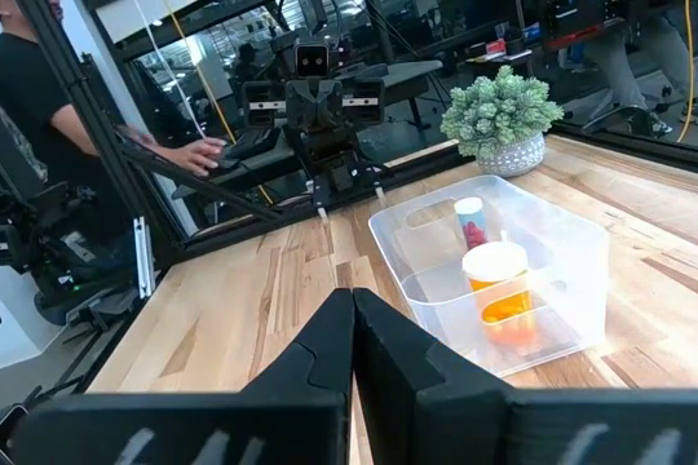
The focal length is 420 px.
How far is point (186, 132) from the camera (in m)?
3.73
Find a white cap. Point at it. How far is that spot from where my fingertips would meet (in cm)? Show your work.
Where the fingertips would meet: pixel (357, 303), depth ≈ 10.9 cm
White cap: pixel (495, 260), depth ≈ 30.8 cm
Ahead = object depth − fingertip depth = 30.8 − 10.9 = 19.9 cm
Right of the fingertips ≈ 12.2 cm
Down from the fingertips ≈ 0.2 cm
Distance = √(ahead² + right² + down²) = √(19.9² + 12.2² + 0.2²) = 23.3 cm
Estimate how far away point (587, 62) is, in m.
3.11
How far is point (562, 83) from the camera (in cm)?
347.3
